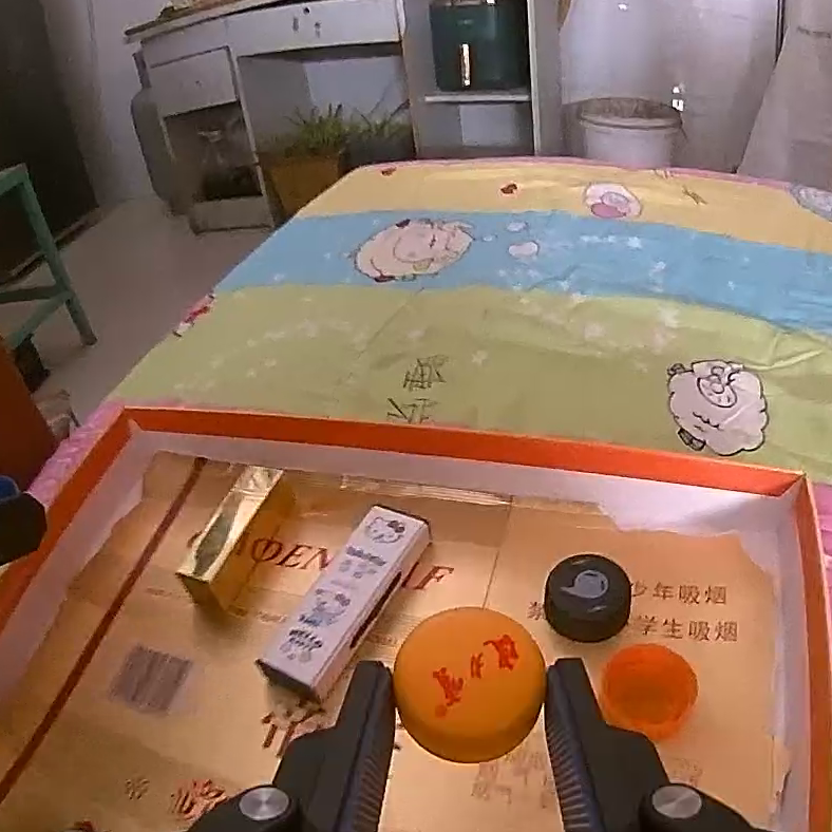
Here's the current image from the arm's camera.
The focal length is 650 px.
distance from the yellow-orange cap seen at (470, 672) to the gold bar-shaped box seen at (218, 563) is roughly 14.3 cm
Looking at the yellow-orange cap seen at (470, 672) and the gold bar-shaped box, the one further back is the gold bar-shaped box.
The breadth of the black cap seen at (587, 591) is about 2.9 cm.
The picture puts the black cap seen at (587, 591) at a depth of 21.1 cm.
